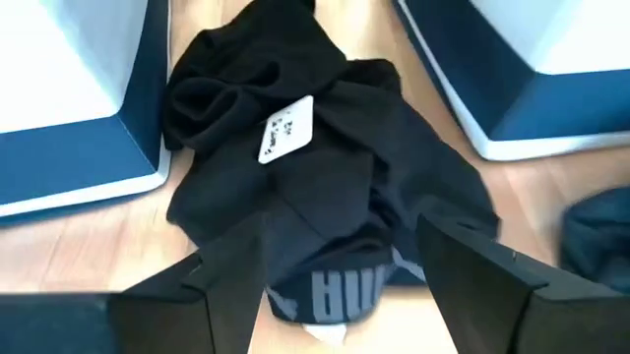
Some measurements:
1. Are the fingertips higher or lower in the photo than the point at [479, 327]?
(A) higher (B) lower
(A) higher
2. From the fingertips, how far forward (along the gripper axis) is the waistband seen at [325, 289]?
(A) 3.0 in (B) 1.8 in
(B) 1.8 in
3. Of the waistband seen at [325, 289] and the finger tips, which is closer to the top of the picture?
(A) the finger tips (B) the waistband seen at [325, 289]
(A) the finger tips
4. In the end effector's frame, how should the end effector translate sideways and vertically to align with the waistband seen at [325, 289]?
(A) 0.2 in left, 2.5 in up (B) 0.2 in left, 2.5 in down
(B) 0.2 in left, 2.5 in down
